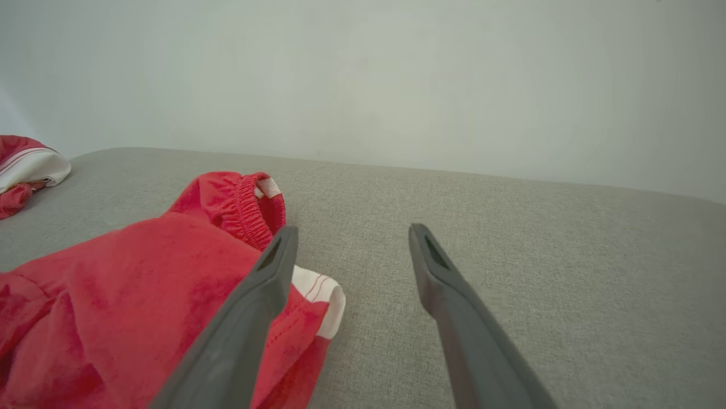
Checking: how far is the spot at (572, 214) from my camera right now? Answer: around 0.27 metres
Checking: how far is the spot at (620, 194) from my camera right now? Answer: around 0.31 metres
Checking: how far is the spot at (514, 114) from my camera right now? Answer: around 0.44 metres
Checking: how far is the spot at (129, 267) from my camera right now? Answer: around 0.12 metres
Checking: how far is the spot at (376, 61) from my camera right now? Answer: around 0.45 metres
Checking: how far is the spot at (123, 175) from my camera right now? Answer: around 0.39 metres
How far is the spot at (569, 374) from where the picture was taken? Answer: around 0.16 metres
